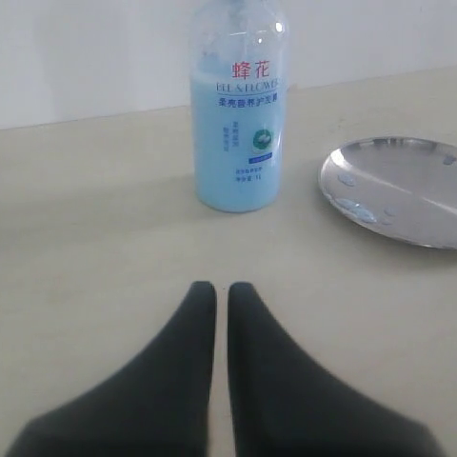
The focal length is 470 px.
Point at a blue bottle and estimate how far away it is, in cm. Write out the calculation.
Position in the image: (240, 114)
Edge pixels: (191, 105), (285, 107)
Apparent span = sqrt((285 - 191)^2 + (107 - 105)^2) = 94 px
True span: about 8.4 cm
Depth = focal length * true span / apparent span = 470 * 8.4 / 94 = 42.0 cm
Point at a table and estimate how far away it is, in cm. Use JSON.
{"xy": [41, 248], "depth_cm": 41.9}
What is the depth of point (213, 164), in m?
0.433
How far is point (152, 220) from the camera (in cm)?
45.2
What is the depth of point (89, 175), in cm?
52.2
